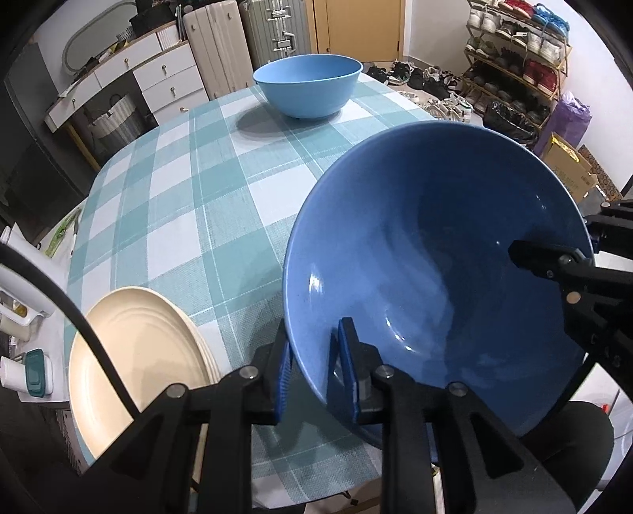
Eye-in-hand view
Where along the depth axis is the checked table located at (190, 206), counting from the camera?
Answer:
About 276 millimetres.
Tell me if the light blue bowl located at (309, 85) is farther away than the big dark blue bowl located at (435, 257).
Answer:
Yes.
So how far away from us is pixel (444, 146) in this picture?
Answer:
About 115 millimetres.
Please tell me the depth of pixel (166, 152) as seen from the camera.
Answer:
About 353 millimetres.
